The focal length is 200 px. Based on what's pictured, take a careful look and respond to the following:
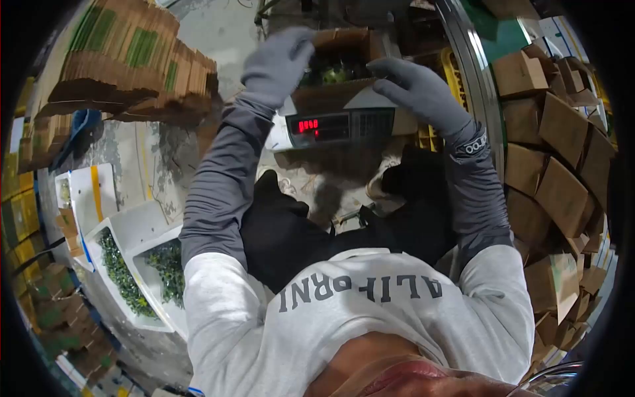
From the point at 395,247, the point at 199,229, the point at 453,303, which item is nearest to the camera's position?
the point at 453,303

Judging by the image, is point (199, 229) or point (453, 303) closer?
point (453, 303)

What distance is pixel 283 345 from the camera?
0.17 meters

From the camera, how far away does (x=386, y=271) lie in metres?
0.23

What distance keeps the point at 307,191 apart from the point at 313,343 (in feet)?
1.88

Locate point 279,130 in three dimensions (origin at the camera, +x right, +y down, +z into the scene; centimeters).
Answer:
(-9.9, -21.4, 55.7)

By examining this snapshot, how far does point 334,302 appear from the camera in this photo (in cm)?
20.9

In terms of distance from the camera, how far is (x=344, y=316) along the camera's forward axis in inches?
7.61

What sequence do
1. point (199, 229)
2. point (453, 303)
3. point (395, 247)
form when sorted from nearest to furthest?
point (453, 303), point (199, 229), point (395, 247)

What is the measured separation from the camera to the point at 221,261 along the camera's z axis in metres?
0.22

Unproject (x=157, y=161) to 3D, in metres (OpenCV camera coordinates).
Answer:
(-0.656, -0.180, 0.658)

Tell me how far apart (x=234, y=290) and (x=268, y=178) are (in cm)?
36.9

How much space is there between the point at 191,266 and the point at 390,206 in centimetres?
67.0

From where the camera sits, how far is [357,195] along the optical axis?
2.335 feet

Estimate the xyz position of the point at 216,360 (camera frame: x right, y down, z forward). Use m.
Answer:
(-0.094, 0.151, 0.137)

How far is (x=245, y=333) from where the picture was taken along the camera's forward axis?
17.2cm

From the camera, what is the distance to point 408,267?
224 mm

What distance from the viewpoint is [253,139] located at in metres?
0.25

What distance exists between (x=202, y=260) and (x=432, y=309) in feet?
0.87

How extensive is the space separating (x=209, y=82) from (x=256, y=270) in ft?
2.18

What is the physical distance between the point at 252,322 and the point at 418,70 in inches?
14.62
